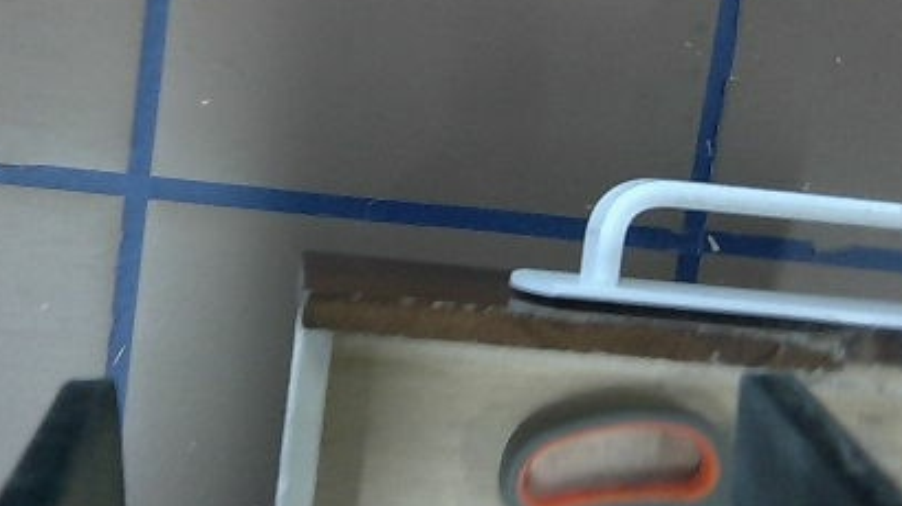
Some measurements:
Quick sanity check: is the scissors at <628, 474> closer than 4.2 inches to the end effector tips? Return a boolean.
false

